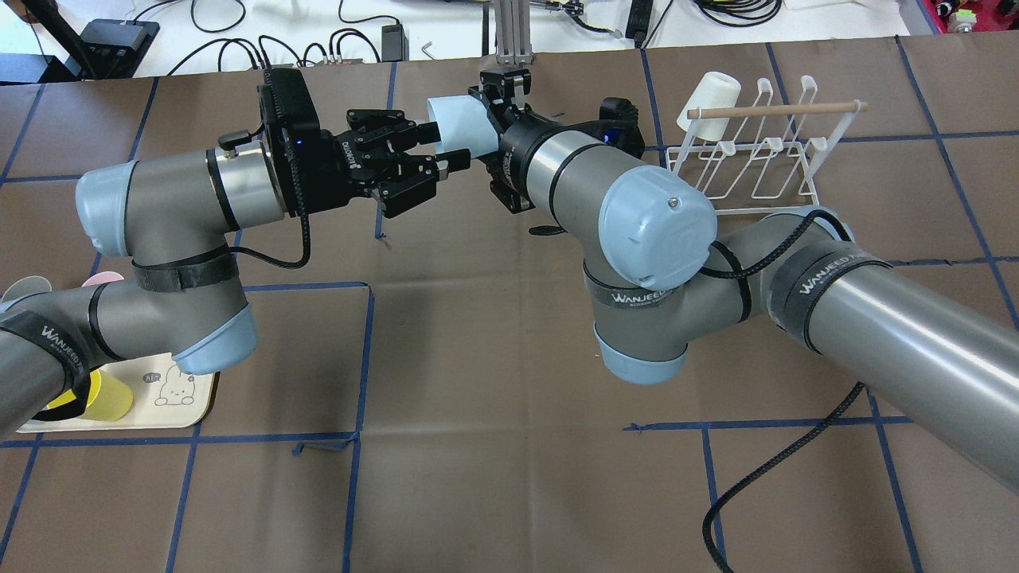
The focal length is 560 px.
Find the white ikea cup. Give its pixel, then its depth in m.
(716, 90), 0.819 m
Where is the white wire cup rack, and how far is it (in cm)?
(771, 159), 94.9 cm
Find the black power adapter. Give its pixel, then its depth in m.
(394, 42), 1.209 m
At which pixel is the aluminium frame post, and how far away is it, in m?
(513, 46), 1.034 m
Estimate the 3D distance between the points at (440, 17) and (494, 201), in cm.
55.9
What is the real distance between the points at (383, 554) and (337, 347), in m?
0.304
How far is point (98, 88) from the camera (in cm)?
111.6
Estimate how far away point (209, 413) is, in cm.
82.2
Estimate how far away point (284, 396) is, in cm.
82.8
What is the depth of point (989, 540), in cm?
70.1
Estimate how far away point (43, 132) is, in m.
1.079
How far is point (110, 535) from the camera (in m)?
0.762
